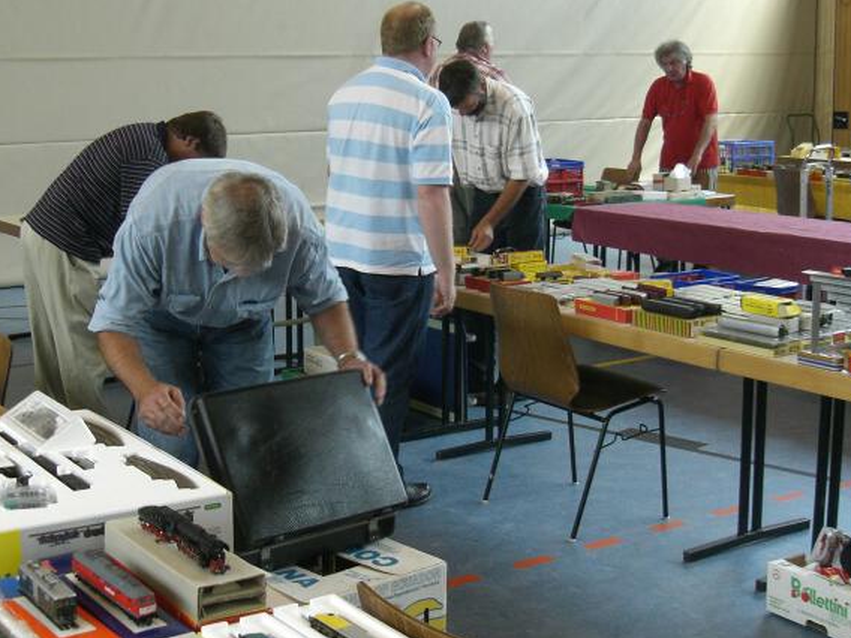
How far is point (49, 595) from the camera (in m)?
1.845
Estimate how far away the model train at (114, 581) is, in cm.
184.7
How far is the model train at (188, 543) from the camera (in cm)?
197.1
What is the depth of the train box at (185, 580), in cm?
196.1
